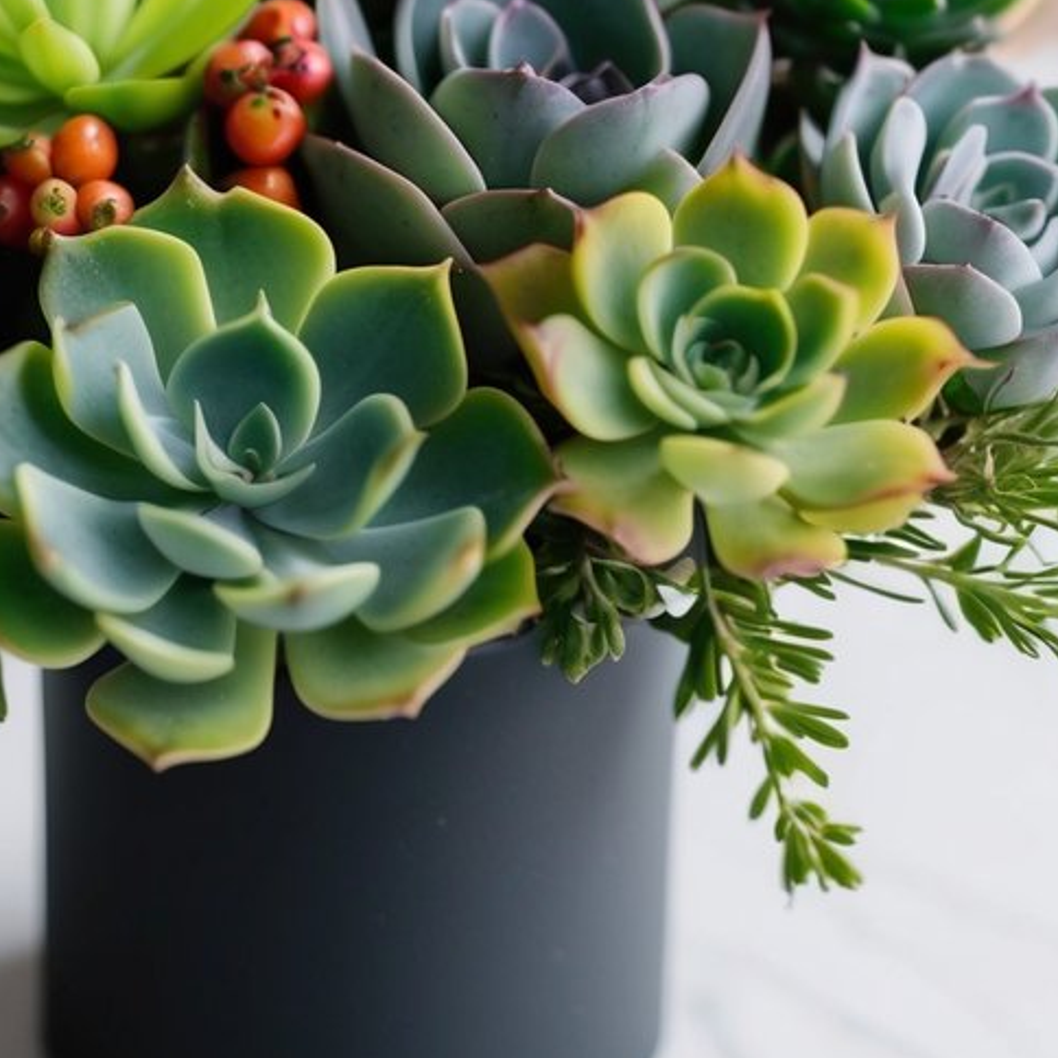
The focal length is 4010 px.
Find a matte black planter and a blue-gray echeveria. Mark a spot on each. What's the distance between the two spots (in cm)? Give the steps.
Matte black planter: at (368, 917), depth ≈ 77.9 cm
Blue-gray echeveria: at (1006, 219), depth ≈ 75.7 cm
Difference across the image ≈ 18.2 cm
Depth difference = 77.9 - 75.7 = 2.2 cm
Distance = √(difference across the image² + depth difference²) = √(18.2² + 2.2²) = 18.3 cm
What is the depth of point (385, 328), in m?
0.709
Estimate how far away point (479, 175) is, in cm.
73.4
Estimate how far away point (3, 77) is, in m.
0.774
